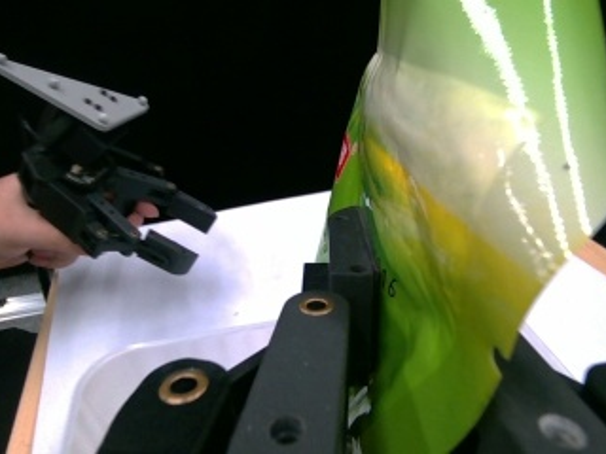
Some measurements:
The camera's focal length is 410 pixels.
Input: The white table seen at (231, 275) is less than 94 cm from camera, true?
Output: Yes
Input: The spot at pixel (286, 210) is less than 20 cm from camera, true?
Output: No
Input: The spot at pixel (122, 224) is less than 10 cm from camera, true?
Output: No
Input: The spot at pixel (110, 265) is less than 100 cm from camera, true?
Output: Yes
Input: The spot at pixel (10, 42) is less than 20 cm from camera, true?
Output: No
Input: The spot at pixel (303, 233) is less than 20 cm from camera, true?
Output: No
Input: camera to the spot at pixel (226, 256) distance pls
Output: 42.9 cm
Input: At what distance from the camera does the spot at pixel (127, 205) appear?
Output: 34.6 cm
